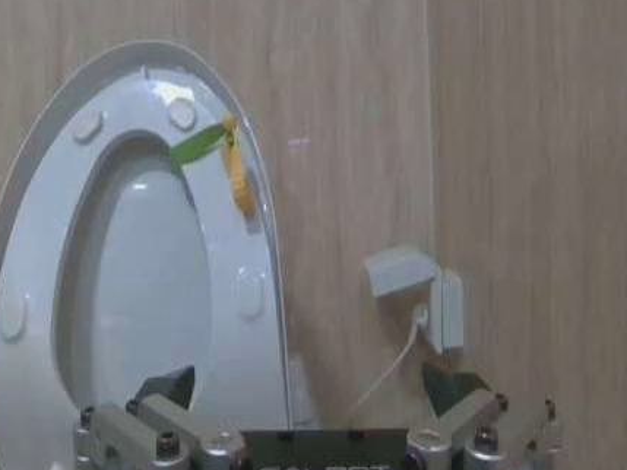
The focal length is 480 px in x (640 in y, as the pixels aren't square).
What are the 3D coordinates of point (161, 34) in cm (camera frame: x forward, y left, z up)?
(87.6, 28.6, 28.3)

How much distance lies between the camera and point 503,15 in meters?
0.607

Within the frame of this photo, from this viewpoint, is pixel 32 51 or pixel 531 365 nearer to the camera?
pixel 531 365

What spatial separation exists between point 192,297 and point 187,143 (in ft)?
0.504

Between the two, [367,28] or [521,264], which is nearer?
[521,264]

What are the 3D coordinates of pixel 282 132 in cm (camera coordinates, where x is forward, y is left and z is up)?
(86.9, 5.8, 14.2)

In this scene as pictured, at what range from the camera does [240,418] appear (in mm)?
559

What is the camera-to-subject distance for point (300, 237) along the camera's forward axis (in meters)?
0.872

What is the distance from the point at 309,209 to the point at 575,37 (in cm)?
49.5

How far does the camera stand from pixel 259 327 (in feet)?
1.843

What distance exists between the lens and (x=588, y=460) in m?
0.471

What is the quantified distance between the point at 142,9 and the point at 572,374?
0.816 m

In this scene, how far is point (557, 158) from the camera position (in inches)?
19.63

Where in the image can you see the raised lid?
(135,272)

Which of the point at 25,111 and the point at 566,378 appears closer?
the point at 566,378

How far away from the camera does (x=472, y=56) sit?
702 millimetres

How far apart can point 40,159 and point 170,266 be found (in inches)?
8.08

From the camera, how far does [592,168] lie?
44.2cm
